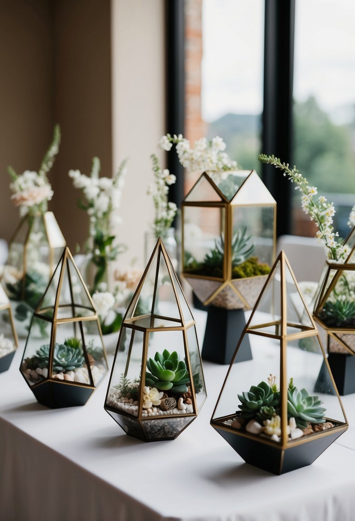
Question: Is the dark metal stand at column 225, row 336 or is the black terrarium base at column 279, row 453 the farther one from the camera?
Answer: The dark metal stand

Question: Is the surface at column 102, row 203 or is the surface at column 210, row 444 the farther one from the camera?
Answer: The surface at column 102, row 203

Question: Is the brass terrarium frame at column 260, row 443 or is the surface at column 104, row 261 the farther one from the camera?
Answer: The surface at column 104, row 261

Question: The black terrarium base at column 279, row 453 and the brass terrarium frame at column 260, row 443: distance, in centimeters?
Answer: 2 centimetres

